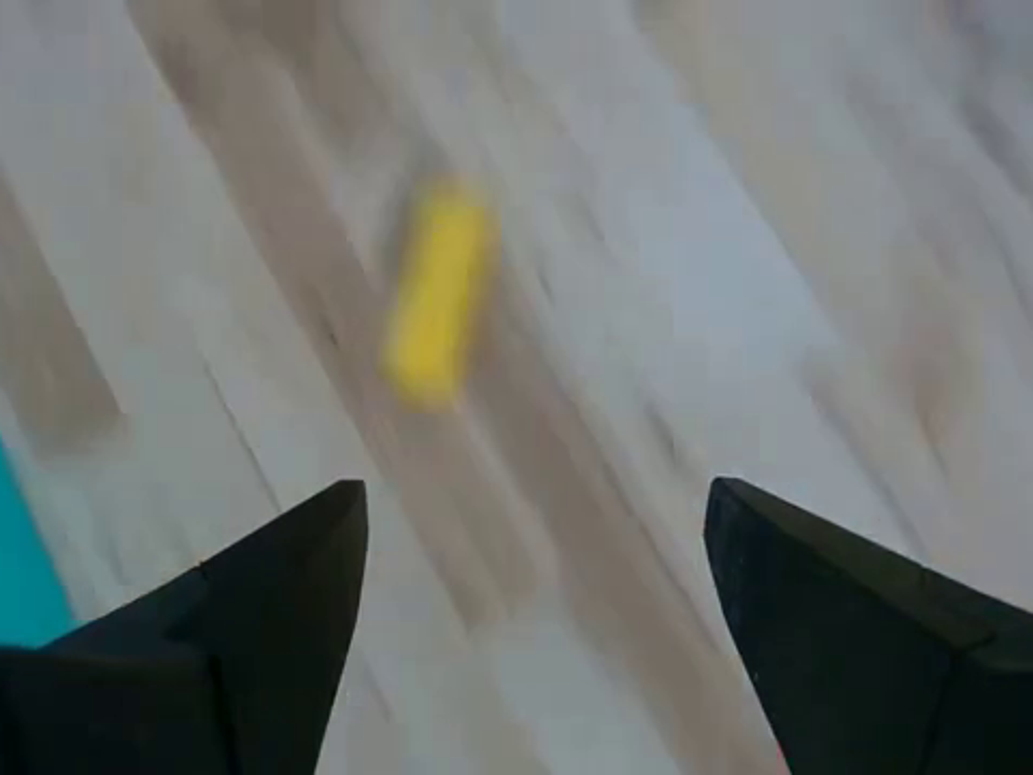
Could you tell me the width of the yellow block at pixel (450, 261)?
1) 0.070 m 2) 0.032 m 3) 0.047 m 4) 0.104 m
2
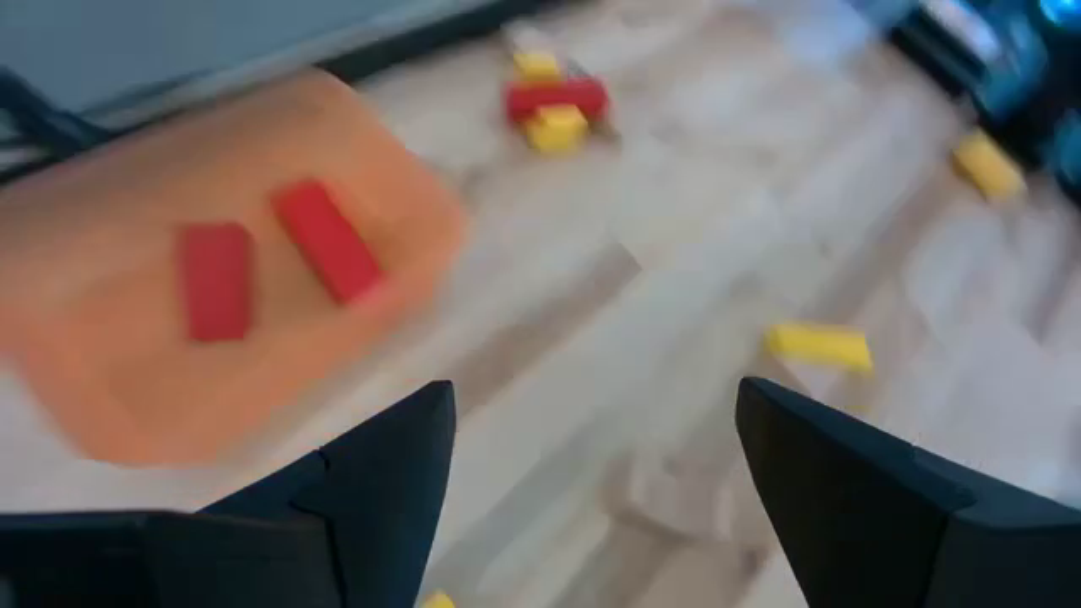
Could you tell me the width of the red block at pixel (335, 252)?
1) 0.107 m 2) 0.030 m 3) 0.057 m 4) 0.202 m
2
